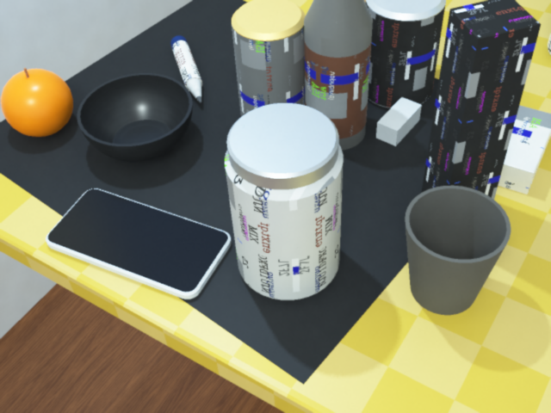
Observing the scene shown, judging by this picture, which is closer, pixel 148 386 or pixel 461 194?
pixel 461 194

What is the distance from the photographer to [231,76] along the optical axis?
764 millimetres

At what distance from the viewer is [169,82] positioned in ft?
2.280

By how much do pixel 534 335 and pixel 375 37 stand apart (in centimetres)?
30.6

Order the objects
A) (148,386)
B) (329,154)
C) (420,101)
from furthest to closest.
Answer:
(148,386)
(420,101)
(329,154)

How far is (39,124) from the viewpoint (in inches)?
26.53

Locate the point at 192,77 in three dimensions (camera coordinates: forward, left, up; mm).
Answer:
(735, 87, 134)

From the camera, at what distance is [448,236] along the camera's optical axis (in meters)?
0.555

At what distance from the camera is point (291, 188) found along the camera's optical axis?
466 millimetres

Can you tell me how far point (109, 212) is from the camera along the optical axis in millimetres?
622

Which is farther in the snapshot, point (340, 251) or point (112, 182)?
point (112, 182)

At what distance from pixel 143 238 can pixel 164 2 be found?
33.26 inches

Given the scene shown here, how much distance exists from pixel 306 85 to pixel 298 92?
0.047ft

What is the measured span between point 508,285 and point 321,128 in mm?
206

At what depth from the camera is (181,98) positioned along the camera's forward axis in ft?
2.271

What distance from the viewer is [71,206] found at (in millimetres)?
641

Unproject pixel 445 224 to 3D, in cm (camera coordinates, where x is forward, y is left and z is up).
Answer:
(54.9, -13.3, -1.4)
